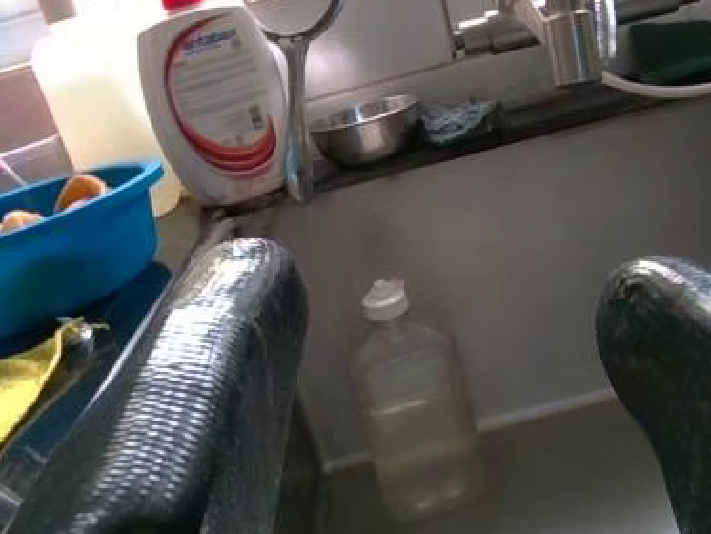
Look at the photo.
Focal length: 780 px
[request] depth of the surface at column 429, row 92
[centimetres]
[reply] 56.3
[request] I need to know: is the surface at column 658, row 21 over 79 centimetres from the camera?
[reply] no
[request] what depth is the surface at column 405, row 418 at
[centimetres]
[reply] 52.2
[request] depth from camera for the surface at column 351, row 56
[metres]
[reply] 0.558
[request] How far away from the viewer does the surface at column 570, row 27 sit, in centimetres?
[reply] 32.7
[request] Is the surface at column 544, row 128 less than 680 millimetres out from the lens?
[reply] yes
